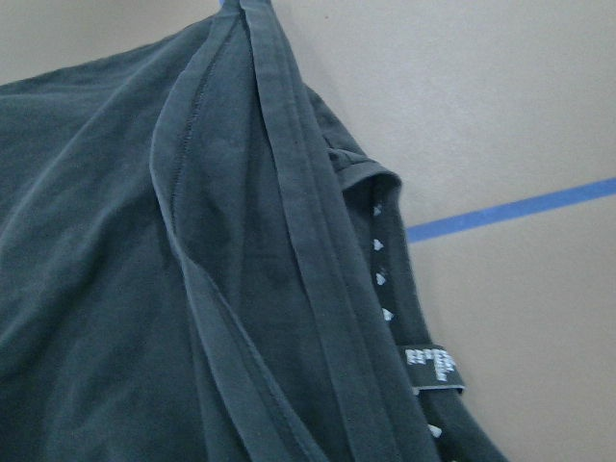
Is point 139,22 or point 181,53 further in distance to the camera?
point 139,22

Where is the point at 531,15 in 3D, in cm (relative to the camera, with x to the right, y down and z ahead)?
(15.6, -15.0, 31.1)

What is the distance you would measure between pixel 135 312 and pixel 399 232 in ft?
0.513

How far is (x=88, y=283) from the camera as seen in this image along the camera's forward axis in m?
0.260

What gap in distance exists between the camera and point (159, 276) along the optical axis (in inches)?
10.12

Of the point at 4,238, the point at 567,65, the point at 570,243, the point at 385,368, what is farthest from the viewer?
the point at 567,65

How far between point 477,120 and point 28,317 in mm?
292

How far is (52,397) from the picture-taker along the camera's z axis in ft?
0.789

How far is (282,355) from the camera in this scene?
0.222m

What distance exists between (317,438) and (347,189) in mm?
136

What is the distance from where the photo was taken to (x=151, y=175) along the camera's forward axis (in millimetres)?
270

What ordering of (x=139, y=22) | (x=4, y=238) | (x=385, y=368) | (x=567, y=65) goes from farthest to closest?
(x=139, y=22) → (x=567, y=65) → (x=4, y=238) → (x=385, y=368)

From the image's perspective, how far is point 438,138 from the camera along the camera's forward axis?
0.282 metres

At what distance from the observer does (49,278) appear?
0.257 m

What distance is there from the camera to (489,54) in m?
0.303

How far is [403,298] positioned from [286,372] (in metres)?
0.072

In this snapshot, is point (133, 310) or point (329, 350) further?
point (133, 310)

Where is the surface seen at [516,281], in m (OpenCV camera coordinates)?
(0.112, 0.028, 0.240)

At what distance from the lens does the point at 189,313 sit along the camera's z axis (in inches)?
9.61

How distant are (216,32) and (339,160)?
15.3cm

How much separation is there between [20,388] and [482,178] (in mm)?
286

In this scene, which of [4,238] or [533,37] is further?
[533,37]

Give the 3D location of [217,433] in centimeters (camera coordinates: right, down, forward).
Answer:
(-4.5, 10.0, 21.7)
